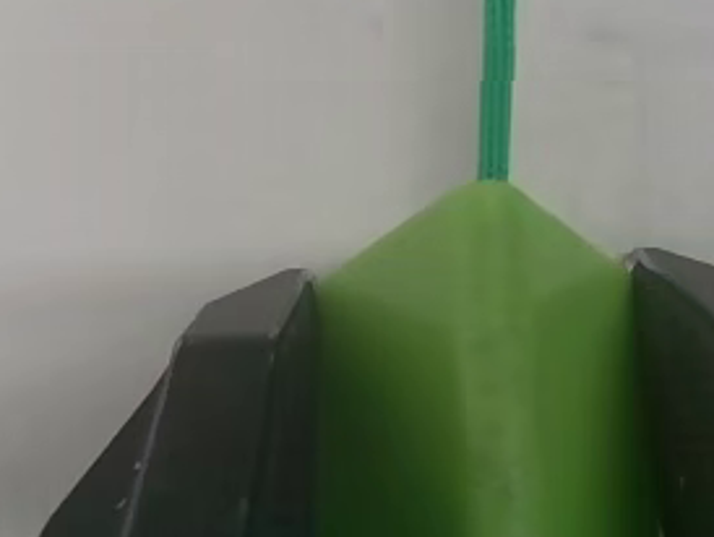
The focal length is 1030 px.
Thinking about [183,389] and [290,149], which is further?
[290,149]

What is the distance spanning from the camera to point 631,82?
106 millimetres

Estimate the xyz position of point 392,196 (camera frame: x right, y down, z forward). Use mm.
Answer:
(4, -7, 103)

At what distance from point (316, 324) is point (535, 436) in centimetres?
2.3

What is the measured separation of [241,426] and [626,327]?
39 millimetres

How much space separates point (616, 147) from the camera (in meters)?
0.105

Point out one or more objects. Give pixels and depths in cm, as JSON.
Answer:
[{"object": "light green block", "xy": [480, 392], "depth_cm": 8.3}]

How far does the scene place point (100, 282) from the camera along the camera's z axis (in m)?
0.106

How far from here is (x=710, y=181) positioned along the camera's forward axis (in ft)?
0.344

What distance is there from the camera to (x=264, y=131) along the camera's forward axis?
10.6 centimetres

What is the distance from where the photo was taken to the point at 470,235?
0.087 metres

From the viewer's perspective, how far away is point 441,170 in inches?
4.05

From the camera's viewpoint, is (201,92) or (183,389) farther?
(201,92)

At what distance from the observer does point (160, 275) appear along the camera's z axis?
0.105m

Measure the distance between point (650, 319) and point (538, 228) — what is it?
0.013m

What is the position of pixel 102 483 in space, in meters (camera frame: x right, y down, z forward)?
(-0.017, 0.014, 0.068)
